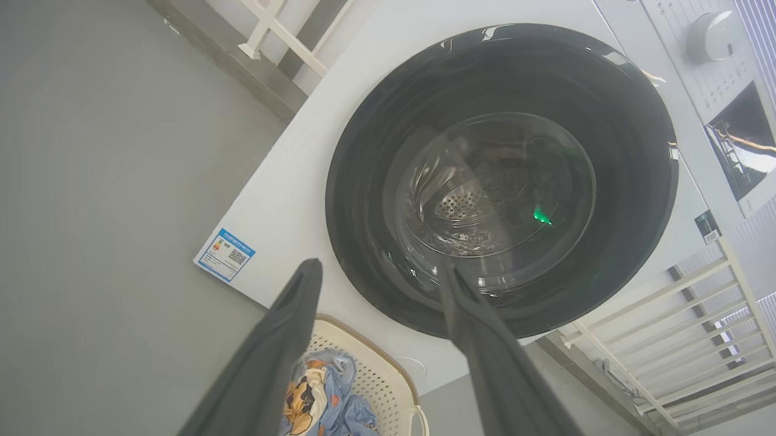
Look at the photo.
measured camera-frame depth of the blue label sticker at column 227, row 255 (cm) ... 52.9
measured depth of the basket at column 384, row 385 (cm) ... 60.1
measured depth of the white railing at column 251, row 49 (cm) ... 116.2
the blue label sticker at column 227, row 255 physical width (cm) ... 6.7
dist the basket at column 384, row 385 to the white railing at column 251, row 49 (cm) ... 129.5
